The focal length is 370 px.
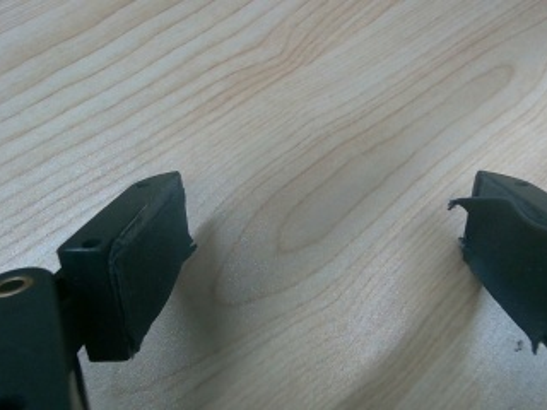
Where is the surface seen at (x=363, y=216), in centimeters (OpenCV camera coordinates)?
(2.6, 0.3, 10.6)

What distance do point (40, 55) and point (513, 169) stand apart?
0.17m

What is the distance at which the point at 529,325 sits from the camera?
71 mm

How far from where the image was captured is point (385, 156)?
0.11 m

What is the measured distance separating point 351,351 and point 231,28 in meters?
0.12

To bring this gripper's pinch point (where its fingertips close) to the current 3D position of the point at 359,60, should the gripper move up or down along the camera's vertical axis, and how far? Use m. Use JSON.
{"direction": "up", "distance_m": 0.046}

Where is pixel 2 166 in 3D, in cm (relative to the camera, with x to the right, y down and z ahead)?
(-8.3, -1.2, 12.1)

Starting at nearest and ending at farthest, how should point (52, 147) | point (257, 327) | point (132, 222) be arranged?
point (132, 222) < point (257, 327) < point (52, 147)

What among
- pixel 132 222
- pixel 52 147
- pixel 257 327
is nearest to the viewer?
pixel 132 222

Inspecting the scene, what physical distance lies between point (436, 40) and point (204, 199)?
10.1 cm

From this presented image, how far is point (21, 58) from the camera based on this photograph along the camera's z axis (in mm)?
138

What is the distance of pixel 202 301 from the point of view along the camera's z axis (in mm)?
100

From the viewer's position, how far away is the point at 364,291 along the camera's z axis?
3.84 inches

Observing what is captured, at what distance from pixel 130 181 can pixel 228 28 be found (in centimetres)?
6.8

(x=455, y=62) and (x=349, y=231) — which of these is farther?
(x=455, y=62)

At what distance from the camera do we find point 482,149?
11.2cm

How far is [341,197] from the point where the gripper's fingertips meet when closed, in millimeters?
7

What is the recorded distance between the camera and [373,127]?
11.8 centimetres

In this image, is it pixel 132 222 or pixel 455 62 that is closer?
pixel 132 222

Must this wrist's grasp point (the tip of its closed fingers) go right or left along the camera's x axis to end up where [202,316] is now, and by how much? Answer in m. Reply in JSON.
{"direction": "left", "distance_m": 0.032}

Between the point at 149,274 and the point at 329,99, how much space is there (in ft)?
0.26

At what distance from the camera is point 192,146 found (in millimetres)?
119

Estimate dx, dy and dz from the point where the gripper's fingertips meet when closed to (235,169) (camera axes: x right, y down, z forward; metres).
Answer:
(-0.025, -0.006, 0.008)

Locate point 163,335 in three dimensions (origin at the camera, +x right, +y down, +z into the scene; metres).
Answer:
(-0.028, 0.034, 0.097)

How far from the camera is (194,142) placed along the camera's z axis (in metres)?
0.12

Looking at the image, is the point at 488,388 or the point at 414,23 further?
the point at 414,23

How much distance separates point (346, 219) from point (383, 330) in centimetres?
3.2
